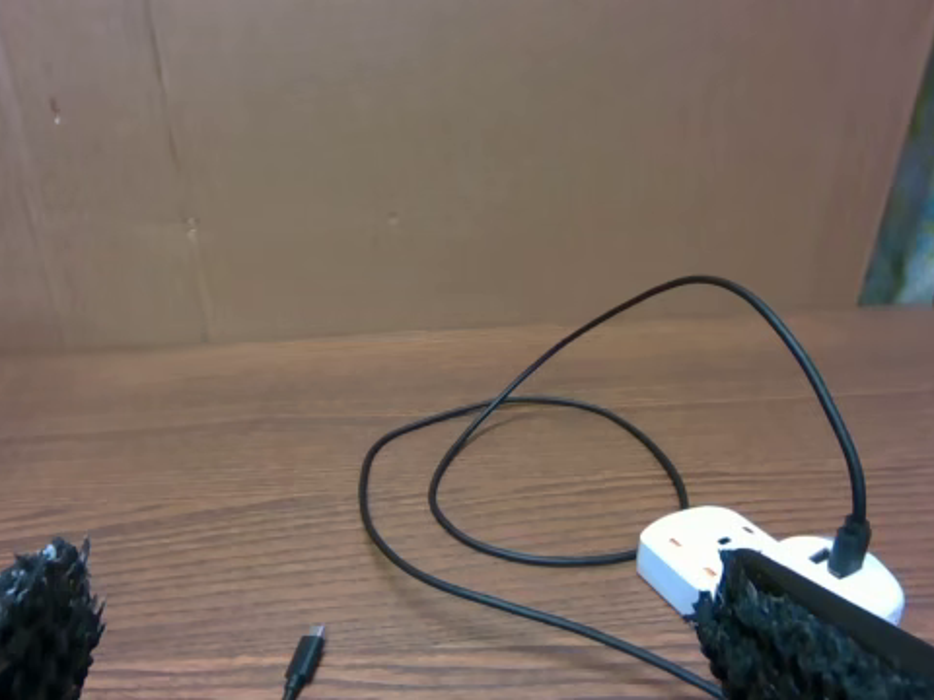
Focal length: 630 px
the white adapter near (683, 541) left-right relation to gripper ... Right
L/R offset from the jaws to the black plug near (853, 535) ... Right by 0.176 m
fingers to the white adapter near (683, 541) forward along the gripper's pointing direction ... 0.183 m
